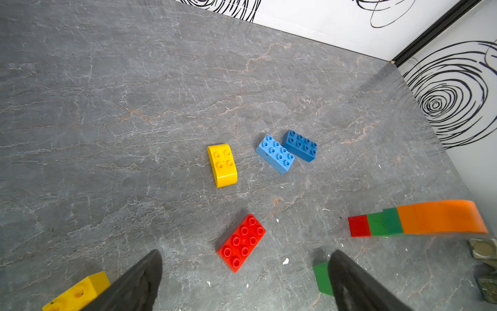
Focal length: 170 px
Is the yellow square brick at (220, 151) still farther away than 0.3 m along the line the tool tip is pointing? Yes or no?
no
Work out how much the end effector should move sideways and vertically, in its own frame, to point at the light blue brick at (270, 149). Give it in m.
0.040 m to the right, 0.034 m down
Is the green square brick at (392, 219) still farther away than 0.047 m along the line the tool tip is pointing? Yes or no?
yes
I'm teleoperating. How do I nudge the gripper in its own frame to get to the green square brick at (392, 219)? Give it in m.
0.205 m to the right, 0.094 m down, 0.118 m forward
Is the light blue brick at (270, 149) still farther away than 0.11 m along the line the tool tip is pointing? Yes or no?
yes
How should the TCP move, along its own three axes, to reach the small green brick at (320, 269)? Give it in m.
0.108 m to the right, 0.163 m down, 0.095 m forward
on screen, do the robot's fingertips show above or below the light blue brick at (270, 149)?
below
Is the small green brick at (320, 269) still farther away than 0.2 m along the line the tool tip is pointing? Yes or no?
no
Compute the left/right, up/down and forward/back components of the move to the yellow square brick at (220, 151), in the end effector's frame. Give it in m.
0.040 m to the left, 0.024 m down, 0.177 m forward
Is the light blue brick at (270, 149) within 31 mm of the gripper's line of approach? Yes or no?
no
